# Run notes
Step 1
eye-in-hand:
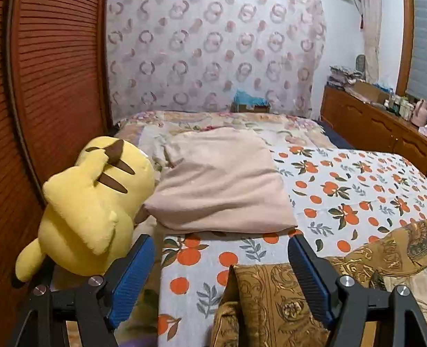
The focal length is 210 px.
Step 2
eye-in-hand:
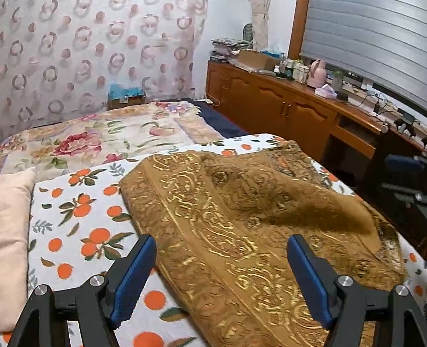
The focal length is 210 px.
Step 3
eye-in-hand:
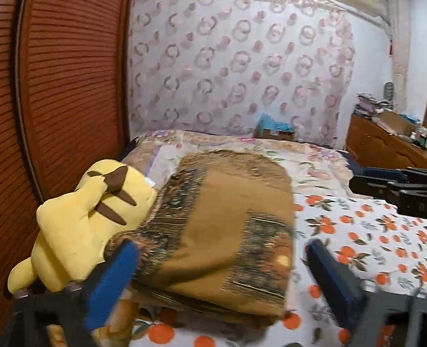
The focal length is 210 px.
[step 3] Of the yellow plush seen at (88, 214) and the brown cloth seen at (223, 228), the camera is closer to the brown cloth.
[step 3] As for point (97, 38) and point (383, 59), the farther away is point (383, 59).
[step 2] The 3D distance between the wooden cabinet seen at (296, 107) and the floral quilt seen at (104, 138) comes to 1141 mm.
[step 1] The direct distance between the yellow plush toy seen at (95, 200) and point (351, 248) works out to 427 mm.
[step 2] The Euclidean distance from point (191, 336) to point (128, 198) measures 167 mm.
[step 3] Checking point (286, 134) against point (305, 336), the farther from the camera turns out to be point (286, 134).
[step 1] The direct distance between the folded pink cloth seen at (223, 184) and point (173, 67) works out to 1926 mm.
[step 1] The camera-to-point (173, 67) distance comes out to 1846 mm.
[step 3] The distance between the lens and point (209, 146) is 1157 mm.
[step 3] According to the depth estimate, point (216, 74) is 1832 mm from the camera.
